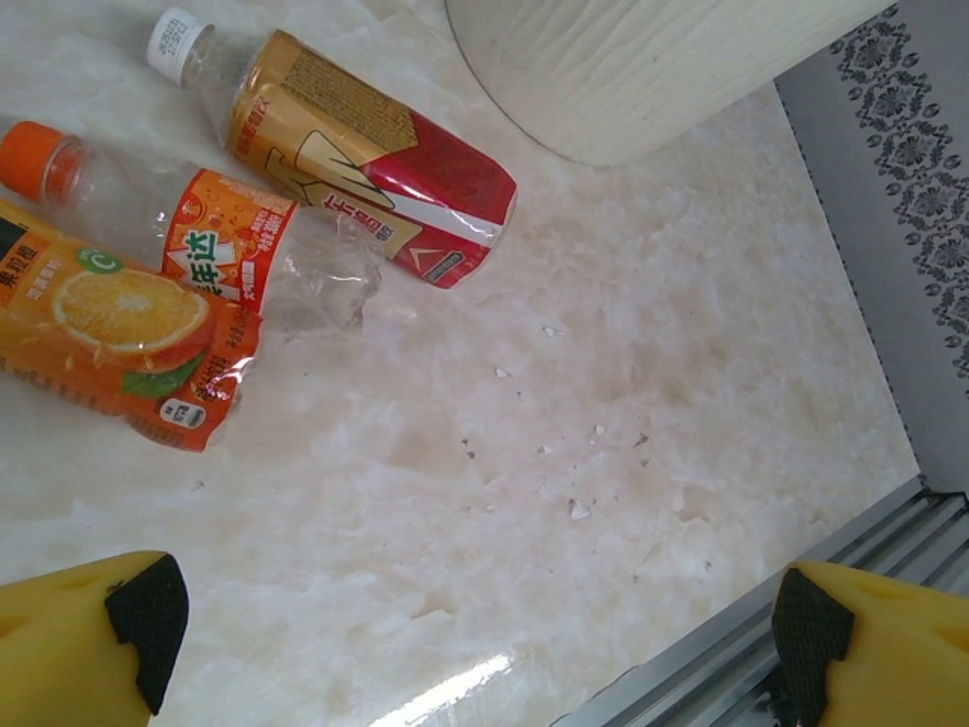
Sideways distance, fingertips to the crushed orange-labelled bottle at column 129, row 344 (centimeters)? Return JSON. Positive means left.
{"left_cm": 12}
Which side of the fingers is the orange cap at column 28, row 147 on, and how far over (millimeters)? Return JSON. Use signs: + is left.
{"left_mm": 178}
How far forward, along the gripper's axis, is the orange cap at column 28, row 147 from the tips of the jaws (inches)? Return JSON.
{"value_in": 7}
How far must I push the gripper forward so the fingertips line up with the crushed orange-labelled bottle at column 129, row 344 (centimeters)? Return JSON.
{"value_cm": 12}
